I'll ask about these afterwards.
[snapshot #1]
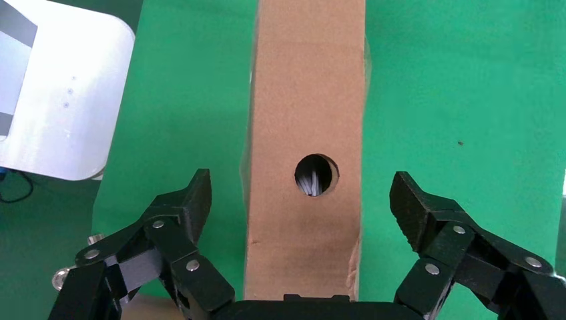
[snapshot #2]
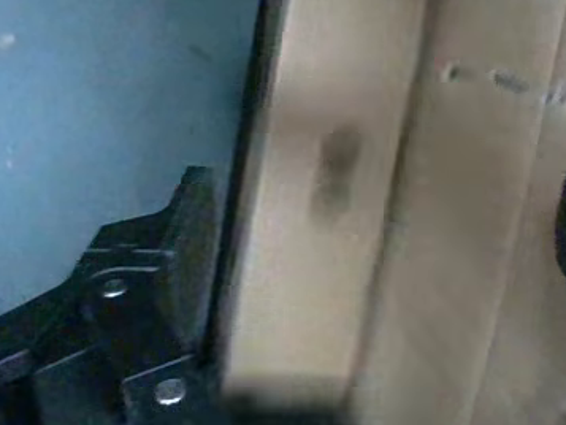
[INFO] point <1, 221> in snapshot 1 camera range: 0.425 m
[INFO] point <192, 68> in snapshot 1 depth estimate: 0.406 m
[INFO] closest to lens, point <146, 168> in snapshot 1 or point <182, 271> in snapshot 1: Point <182, 271> in snapshot 1
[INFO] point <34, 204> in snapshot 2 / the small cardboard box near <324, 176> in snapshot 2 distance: 0.114 m
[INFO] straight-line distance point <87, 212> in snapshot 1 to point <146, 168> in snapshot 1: 0.124 m
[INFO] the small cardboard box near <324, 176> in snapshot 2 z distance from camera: 0.259 m
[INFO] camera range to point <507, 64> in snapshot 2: 0.190 m
